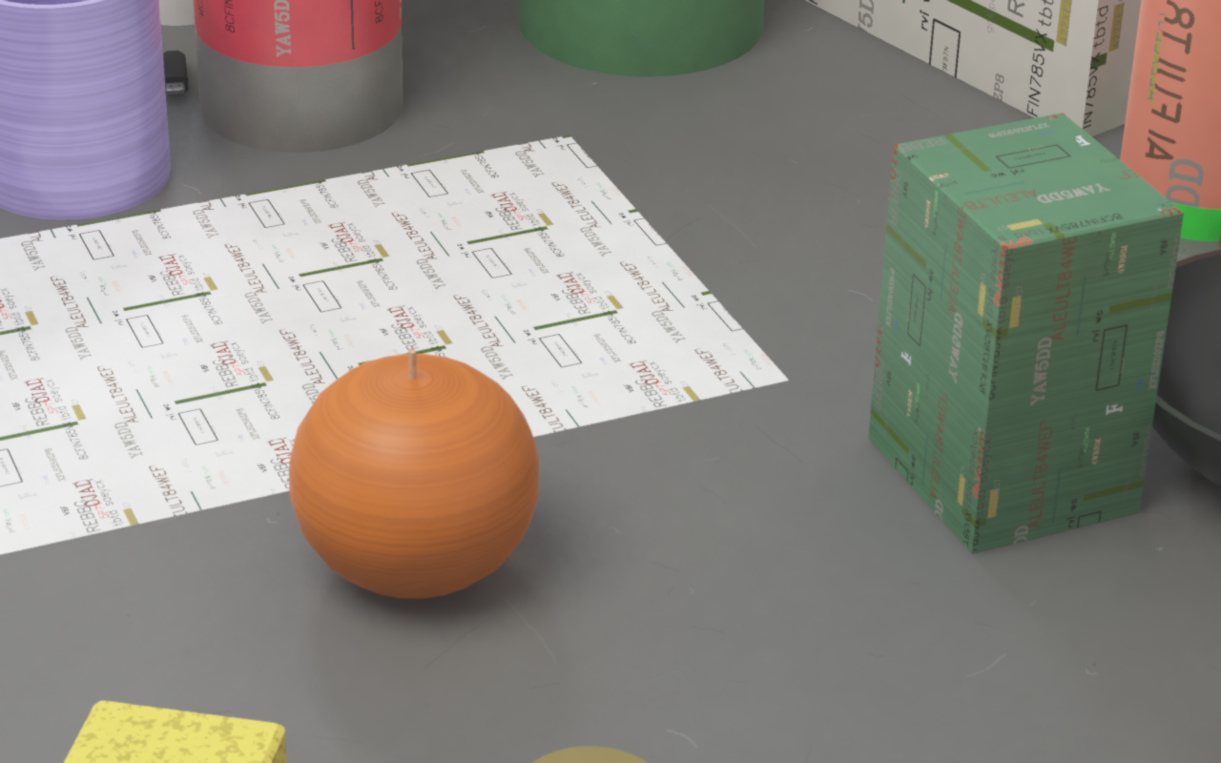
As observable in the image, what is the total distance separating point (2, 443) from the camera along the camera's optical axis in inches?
39.44

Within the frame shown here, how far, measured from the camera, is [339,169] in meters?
1.180

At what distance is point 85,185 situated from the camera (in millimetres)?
1133

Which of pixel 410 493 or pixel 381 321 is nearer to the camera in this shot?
pixel 410 493

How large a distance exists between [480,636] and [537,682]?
30mm

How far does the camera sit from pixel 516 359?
1.057 m

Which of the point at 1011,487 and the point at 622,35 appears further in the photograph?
the point at 622,35

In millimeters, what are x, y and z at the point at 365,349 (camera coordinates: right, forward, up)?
(-92, 1060, 12)

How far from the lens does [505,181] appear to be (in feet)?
3.851

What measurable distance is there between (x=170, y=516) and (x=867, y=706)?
251 millimetres

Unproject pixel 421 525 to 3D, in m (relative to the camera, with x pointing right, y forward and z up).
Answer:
(-0.060, 0.886, -0.045)

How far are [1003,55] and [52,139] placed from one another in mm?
413

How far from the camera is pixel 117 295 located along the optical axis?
3.575ft

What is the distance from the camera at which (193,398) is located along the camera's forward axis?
1029 millimetres

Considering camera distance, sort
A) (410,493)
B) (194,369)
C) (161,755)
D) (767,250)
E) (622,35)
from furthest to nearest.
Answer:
(622,35), (767,250), (194,369), (410,493), (161,755)

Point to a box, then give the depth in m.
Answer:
(1021, 328), 0.913 m

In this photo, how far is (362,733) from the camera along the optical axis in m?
0.872

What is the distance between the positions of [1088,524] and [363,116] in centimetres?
38.5
